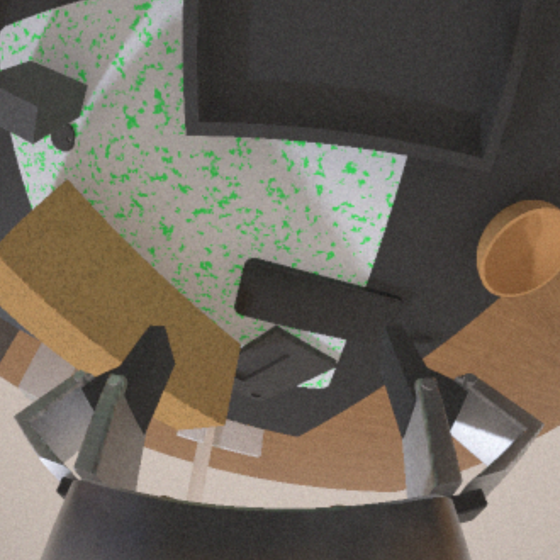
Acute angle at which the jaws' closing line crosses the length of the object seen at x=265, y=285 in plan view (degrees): 17
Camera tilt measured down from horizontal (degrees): 46
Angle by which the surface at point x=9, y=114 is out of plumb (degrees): 90
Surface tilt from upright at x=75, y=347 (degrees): 90
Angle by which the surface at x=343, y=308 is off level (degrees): 0
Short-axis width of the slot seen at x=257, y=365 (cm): 2.3
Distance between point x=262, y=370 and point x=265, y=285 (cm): 14.0
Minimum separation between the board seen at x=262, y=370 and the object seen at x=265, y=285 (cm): 0.9
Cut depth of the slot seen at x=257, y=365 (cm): 0.7
